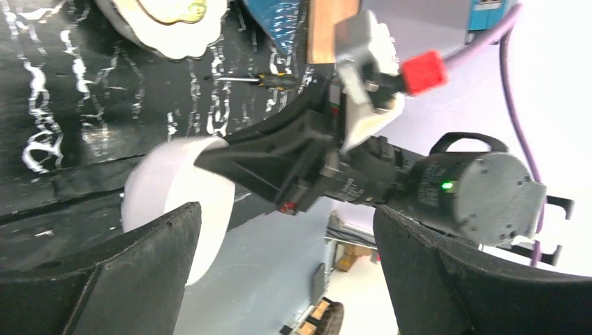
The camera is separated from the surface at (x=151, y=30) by 26.7 cm.
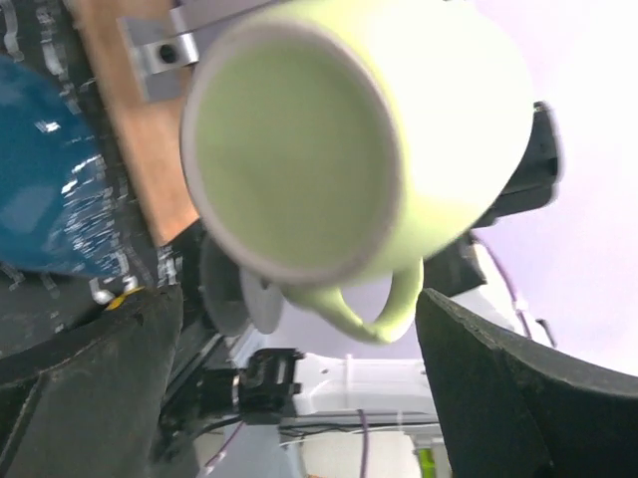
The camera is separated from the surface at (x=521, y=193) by 29.5 cm.
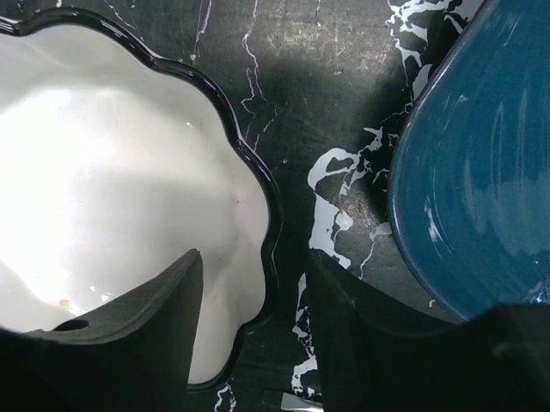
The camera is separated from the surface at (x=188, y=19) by 13.5 cm.
